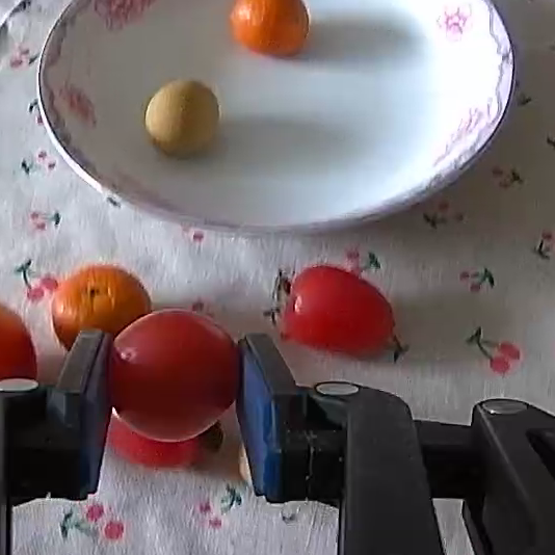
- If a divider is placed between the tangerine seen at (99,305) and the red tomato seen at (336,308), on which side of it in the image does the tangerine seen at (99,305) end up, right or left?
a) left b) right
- a)
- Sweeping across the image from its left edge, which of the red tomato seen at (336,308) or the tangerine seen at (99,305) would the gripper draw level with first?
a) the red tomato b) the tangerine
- b)
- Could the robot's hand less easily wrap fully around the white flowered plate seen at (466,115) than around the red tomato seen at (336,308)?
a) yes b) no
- a)
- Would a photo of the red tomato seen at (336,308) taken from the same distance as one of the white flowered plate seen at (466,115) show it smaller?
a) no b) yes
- b)
